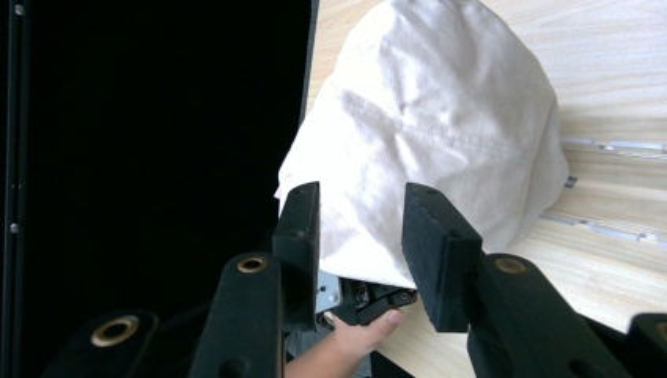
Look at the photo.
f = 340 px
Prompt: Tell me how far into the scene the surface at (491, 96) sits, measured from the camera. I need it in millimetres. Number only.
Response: 190

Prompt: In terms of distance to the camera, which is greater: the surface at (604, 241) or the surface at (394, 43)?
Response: surface at (604, 241)

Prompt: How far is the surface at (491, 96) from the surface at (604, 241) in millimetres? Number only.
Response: 209

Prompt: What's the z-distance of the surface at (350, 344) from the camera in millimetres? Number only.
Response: 352

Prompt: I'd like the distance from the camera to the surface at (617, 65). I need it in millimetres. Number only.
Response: 292

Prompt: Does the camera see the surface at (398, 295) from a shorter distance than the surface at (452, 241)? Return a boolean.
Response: False

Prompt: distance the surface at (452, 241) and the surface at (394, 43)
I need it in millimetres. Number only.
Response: 133

